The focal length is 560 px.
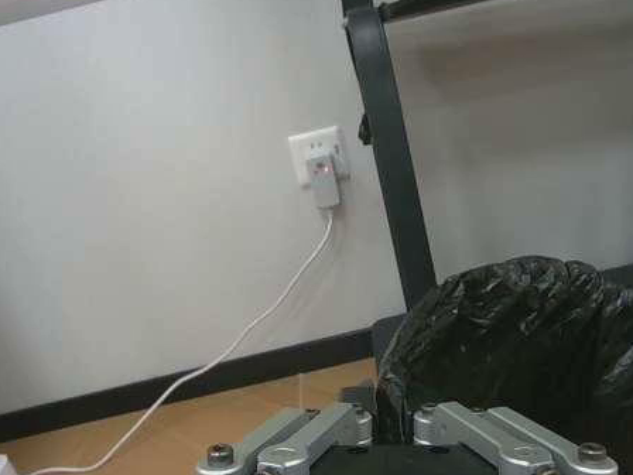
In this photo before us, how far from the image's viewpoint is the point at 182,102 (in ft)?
2.92

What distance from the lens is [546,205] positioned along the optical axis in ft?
3.11

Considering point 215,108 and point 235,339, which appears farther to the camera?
point 235,339

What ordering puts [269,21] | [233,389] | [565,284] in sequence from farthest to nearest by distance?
[233,389], [269,21], [565,284]

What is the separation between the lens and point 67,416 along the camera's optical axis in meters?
1.06

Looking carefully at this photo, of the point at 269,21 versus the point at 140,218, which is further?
the point at 140,218

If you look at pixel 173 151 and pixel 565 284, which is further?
pixel 173 151

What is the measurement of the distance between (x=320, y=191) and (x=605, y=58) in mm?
504

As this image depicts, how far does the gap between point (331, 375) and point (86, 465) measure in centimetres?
43.9

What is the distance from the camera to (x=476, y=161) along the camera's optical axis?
3.029 feet

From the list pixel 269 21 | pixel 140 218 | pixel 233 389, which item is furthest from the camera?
pixel 233 389

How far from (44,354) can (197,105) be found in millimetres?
536

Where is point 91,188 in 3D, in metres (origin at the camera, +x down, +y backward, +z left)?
(-0.077, -0.933, 0.363)

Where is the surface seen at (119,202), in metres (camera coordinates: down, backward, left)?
(-0.055, -0.941, 0.322)

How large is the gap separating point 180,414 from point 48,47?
640mm

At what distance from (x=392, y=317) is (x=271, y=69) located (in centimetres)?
45.5

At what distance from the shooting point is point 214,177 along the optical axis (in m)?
0.93

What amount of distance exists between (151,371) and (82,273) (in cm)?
21.8

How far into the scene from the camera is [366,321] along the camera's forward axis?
1.01 meters

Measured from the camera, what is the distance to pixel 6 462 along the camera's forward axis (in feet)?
2.78

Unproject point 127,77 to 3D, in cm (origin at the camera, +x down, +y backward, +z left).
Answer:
(-24.1, -87.8, 28.4)

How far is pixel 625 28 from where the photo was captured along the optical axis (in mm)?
855

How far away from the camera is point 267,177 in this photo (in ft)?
3.05
